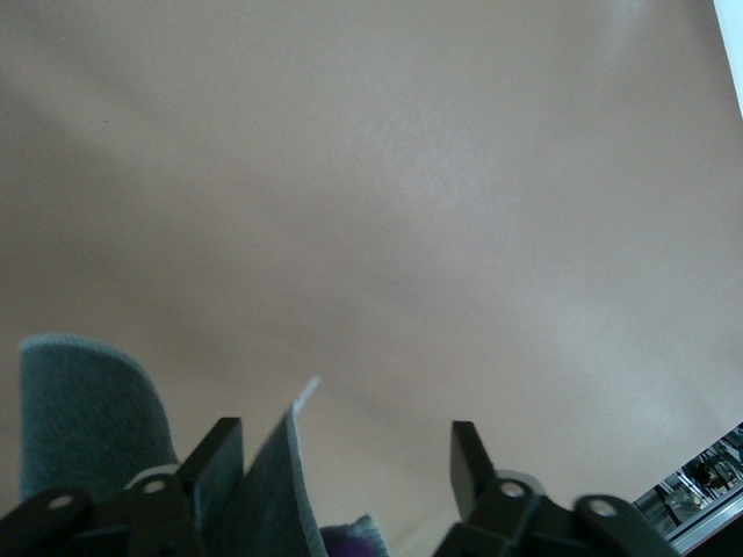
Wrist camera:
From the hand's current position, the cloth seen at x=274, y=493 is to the left.
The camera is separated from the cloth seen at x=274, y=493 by 14cm.
